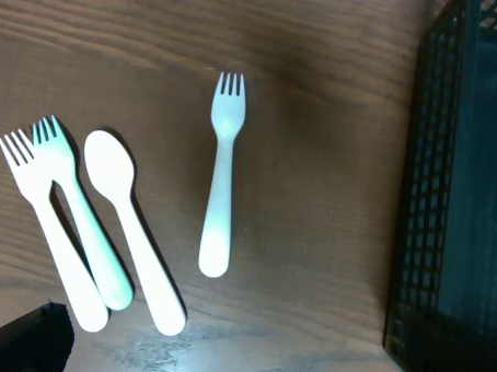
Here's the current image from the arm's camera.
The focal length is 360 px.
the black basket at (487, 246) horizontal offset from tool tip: Right 19.6 centimeters
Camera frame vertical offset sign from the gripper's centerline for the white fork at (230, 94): Up
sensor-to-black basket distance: 26.9 centimeters
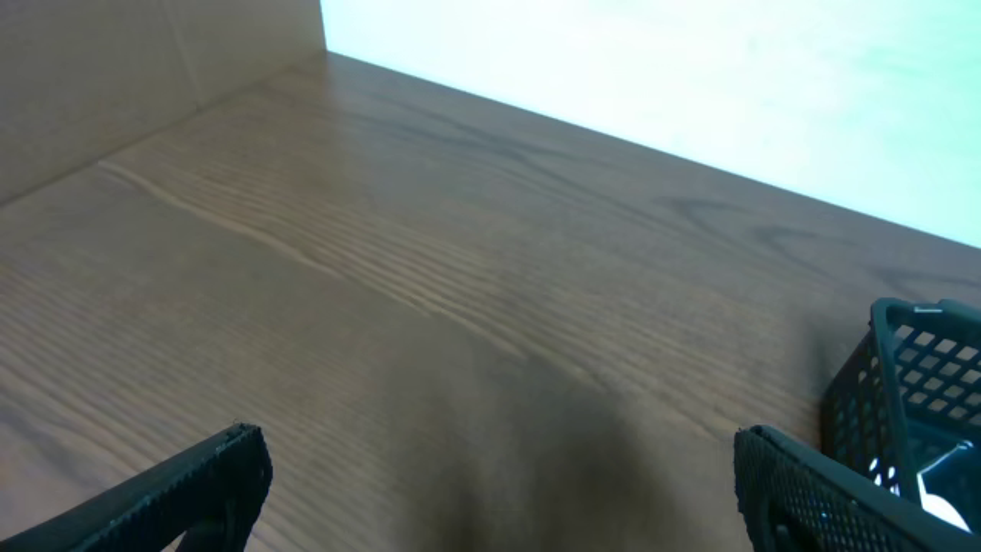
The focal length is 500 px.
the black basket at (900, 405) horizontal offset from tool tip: Right 21.7 centimeters
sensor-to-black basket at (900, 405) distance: 26.2 centimeters
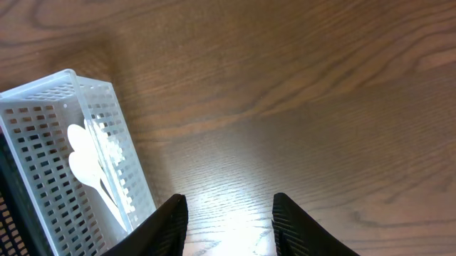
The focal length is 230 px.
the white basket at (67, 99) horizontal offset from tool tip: Left 25.3 centimeters
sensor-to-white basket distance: 36.3 centimeters
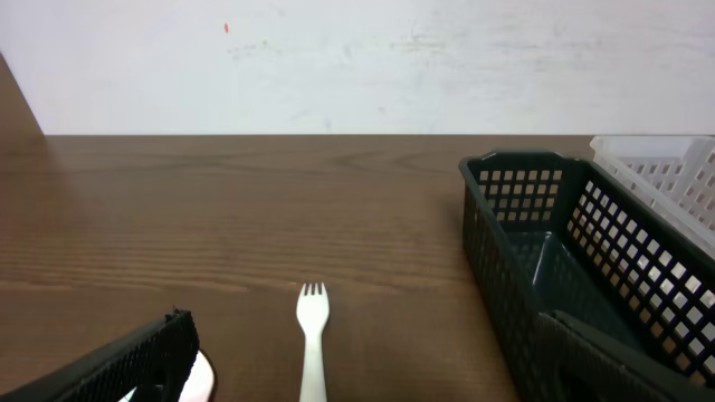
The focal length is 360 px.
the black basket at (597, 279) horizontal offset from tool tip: Right 20.7 centimeters
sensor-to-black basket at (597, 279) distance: 31.5 centimeters
